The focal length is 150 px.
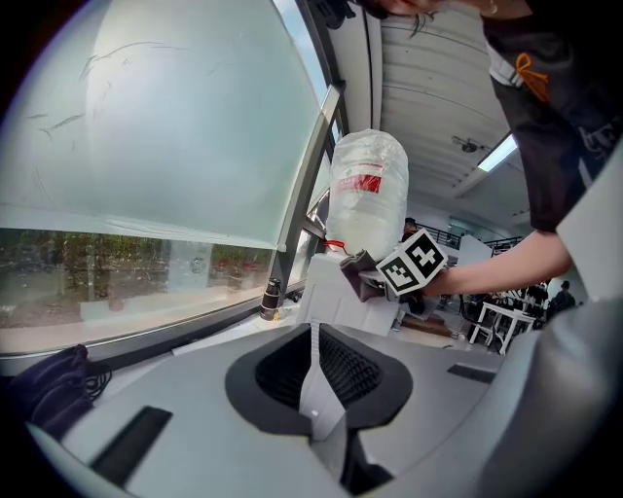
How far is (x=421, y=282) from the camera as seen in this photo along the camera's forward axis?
0.584 feet

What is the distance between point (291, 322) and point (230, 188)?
0.802 meters

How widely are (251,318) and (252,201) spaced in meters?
0.636

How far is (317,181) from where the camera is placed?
1.464m

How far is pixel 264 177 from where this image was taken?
2.359ft

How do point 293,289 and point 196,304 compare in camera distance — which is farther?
point 293,289

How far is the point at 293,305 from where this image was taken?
1113 millimetres

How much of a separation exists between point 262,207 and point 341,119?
1.707 meters

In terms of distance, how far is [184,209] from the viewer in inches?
15.57

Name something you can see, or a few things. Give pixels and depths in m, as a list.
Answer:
- bottle (366, 195): 0.418 m
- dispenser (327, 293): 0.406 m
- cloth (354, 271): 0.364 m

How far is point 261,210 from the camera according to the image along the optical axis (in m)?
0.779

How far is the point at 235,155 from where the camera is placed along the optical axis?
1.662ft

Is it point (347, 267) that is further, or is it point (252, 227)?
point (252, 227)

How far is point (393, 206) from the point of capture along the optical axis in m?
0.423

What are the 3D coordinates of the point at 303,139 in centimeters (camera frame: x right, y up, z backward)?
(-7.5, 82.2, -93.0)

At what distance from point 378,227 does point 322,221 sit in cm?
150.0

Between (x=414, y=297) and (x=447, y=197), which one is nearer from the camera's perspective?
(x=414, y=297)

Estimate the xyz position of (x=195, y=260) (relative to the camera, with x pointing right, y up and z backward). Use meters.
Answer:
(-0.506, -0.039, -0.531)
